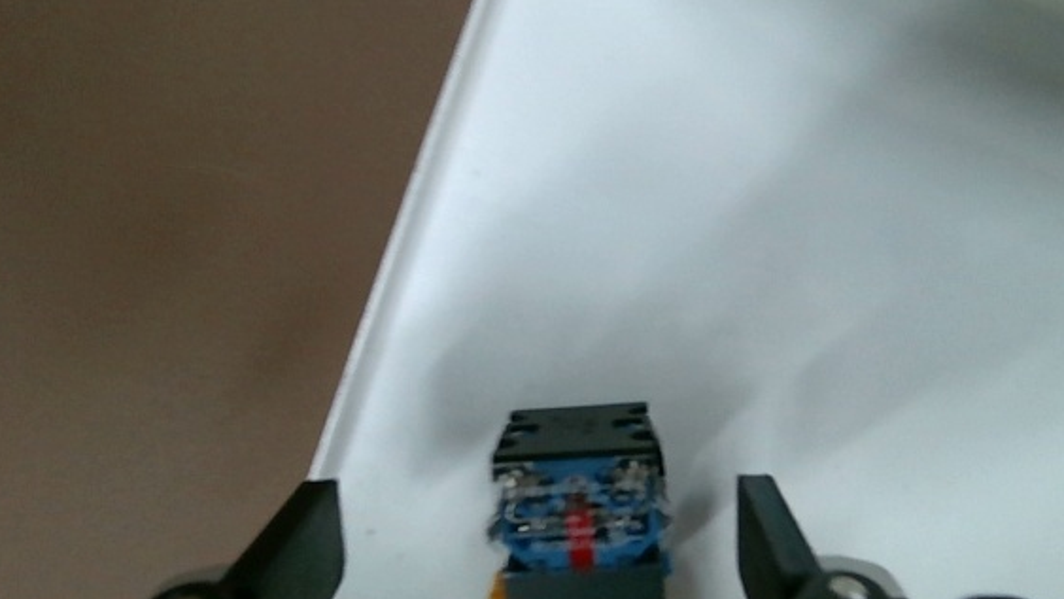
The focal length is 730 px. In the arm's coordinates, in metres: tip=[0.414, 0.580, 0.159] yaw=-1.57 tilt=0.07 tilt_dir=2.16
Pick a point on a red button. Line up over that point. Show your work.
Red button: at (579, 520)
Spot straight below the gripper: (546, 470)
Error right in the picture ≈ 0.008 m
Error up in the picture ≈ -0.008 m
Picture right, in the arm's axes = (cos(yaw), sin(yaw)) = (cos(-1.57), sin(-1.57)) = (0.001, -1.000)
Picture up, in the arm's axes = (-sin(yaw), cos(yaw)) = (1.000, 0.001)
Move = error right · picture right + error up · picture up = 0.008 · (0.001, -1.000) + (-0.008) · (1.000, 0.001) = (-0.008, -0.008) m
Target = tip + move = (0.414, 0.580) + (-0.008, -0.008) = (0.406, 0.572) m
Distance to move = √((-0.008)² + (-0.008)²) = 0.011 m
Lined up before moving (within 0.02 m)? 0.011 < 0.02, so yes
